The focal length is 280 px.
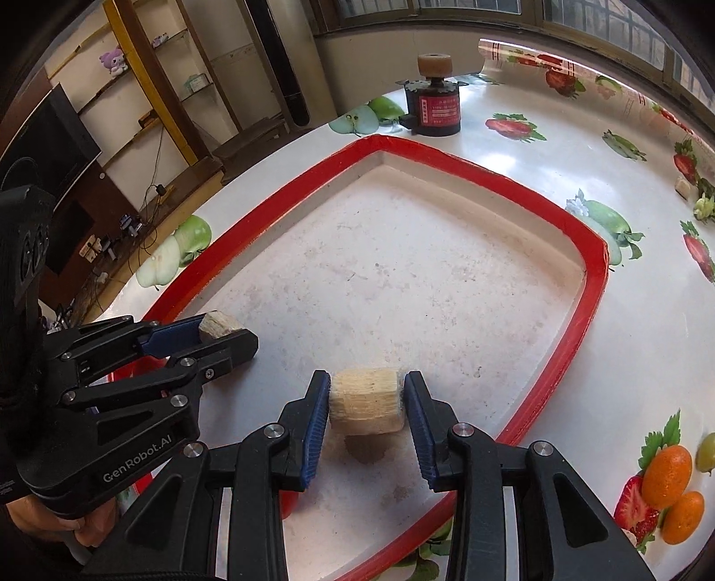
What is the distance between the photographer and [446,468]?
0.211 ft

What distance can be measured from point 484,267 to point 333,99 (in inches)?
84.47

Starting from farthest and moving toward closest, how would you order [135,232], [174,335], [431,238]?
[135,232], [431,238], [174,335]

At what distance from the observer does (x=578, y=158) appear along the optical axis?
0.192 meters

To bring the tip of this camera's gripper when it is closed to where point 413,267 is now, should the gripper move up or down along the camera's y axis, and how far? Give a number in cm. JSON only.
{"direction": "up", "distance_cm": 6.0}

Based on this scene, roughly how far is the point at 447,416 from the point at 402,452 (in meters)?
0.042

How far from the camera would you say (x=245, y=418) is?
134mm

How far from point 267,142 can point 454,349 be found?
135.5cm

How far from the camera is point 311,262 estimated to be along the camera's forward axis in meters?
0.179

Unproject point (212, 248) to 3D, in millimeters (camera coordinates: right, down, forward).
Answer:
(-107, -42, 169)

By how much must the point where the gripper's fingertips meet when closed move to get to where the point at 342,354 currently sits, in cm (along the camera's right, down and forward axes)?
(-1.2, -1.2, 1.4)

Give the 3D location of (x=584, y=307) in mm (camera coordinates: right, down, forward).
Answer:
(113, 0, 108)

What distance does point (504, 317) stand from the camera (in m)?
0.134

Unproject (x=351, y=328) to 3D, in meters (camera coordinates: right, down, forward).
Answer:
(-0.007, 0.011, 0.149)

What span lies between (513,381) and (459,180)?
140mm

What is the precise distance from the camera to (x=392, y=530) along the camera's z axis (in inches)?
3.73

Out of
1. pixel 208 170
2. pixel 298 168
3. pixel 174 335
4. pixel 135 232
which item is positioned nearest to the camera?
pixel 174 335

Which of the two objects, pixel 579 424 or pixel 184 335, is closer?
pixel 579 424

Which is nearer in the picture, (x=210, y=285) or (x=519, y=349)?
(x=519, y=349)

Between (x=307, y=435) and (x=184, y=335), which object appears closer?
(x=307, y=435)

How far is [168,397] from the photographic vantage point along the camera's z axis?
80 mm

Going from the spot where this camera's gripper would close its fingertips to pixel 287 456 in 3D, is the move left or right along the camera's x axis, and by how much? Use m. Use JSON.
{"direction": "left", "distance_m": 0.023}

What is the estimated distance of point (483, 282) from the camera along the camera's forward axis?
146 mm

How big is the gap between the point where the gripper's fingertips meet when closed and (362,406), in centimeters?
2.4

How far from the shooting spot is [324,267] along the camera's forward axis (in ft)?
0.570

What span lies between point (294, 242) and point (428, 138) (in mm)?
180

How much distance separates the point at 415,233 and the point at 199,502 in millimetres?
176
